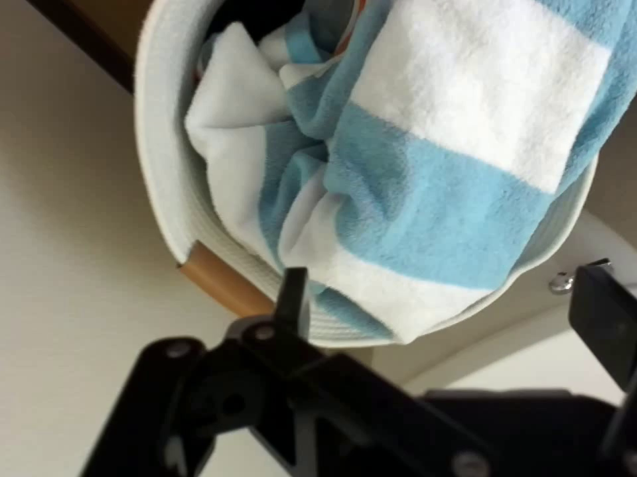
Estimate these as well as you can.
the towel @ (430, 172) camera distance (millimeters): 326
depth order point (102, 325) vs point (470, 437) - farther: point (102, 325)
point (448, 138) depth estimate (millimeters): 317
